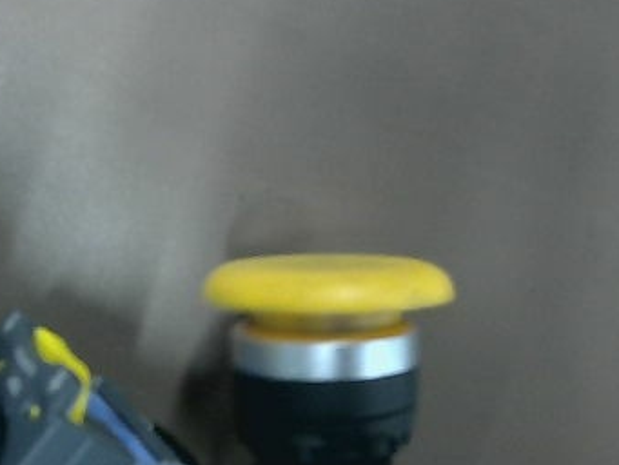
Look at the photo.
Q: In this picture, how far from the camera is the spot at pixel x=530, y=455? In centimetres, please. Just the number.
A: 17.0
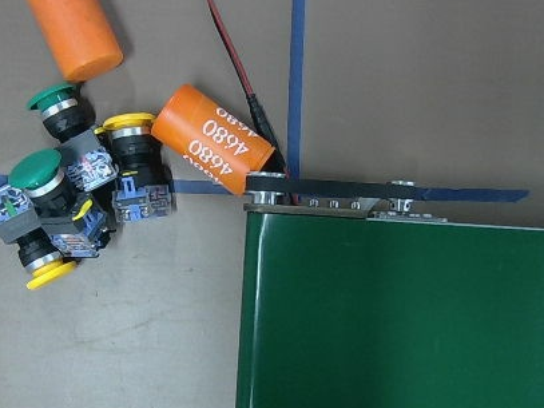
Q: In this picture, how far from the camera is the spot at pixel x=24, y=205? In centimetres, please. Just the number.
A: 44.4
